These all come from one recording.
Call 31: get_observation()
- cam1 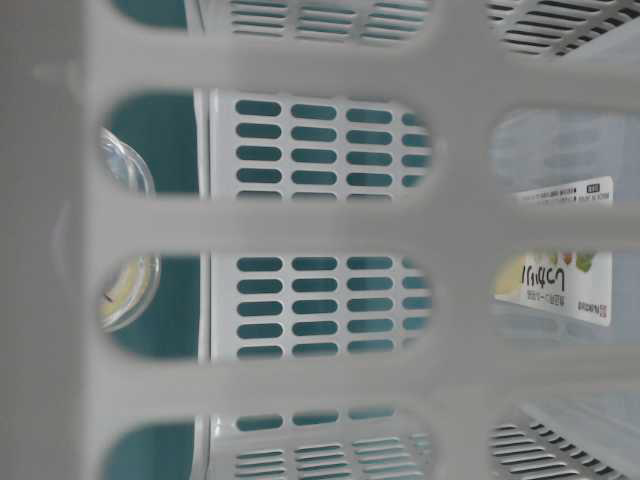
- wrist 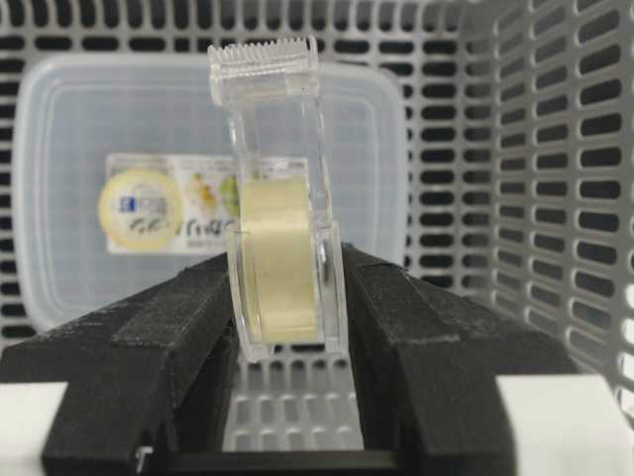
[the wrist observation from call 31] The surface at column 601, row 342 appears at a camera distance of thirteen inches.
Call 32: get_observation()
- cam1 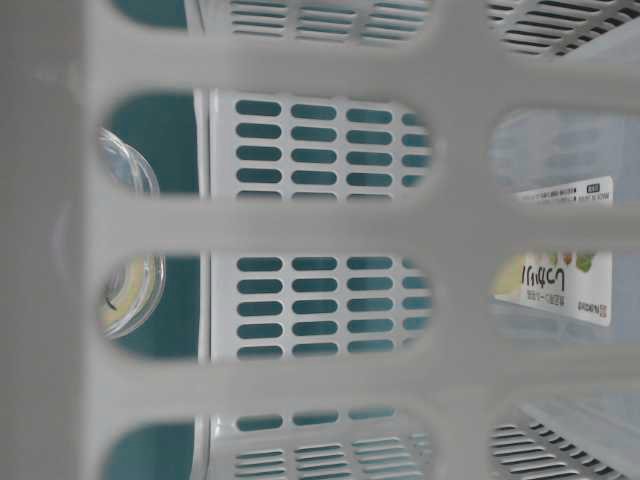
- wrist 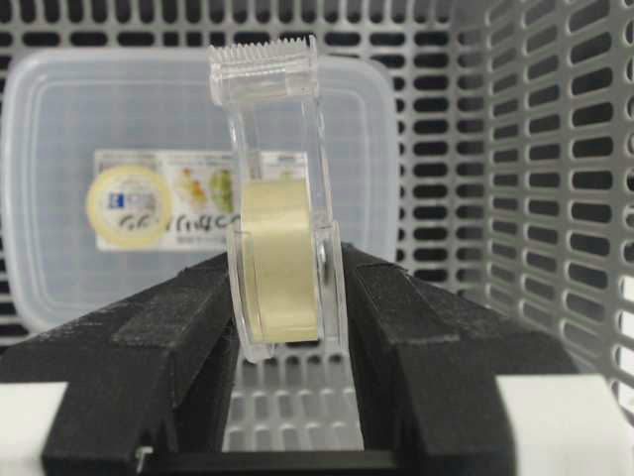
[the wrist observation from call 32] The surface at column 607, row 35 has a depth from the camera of twelve inches.
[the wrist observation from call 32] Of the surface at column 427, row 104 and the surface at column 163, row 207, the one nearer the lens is the surface at column 163, row 207.
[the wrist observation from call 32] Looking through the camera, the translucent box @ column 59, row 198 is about thirteen inches away.
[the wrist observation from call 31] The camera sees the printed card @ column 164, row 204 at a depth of thirteen inches.
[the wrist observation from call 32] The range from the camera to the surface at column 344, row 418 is fifteen inches.
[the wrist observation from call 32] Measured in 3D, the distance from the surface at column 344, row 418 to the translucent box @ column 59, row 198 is eight inches.
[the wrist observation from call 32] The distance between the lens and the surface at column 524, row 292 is fifteen inches.
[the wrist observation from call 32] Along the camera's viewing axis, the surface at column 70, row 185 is thirteen inches out.
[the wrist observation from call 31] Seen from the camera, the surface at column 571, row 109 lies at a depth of thirteen inches.
